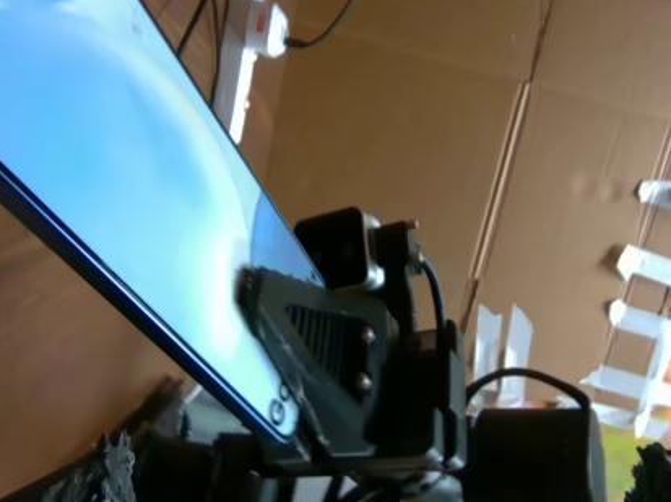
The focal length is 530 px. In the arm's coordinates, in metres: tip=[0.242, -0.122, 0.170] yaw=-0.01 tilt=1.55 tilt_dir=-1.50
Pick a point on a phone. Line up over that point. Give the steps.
Phone: pixel (41, 83)
Spot straight below the gripper: left of the image
Gap right in the image ≈ 0.046 m
Gap up in the image ≈ -0.046 m
Image right, in the arm's axes = (cos(yaw), sin(yaw)) = (cos(-0.01), sin(-0.01)) = (1.000, -0.010)
Image up, in the arm's axes = (-sin(yaw), cos(yaw)) = (0.010, 1.000)
Move = gap right × image right + gap up × image up = 0.046 × (1.000, -0.010) + (-0.046) × (0.010, 1.000) = (0.046, -0.046) m
Target = tip + move = (0.242, -0.122) + (0.046, -0.046) = (0.288, -0.168) m
Length of the move = √(0.046² + (-0.046)²) = 0.065 m
Lined up already (within 0.02 m)? 0.065 ≥ 0.02, so no
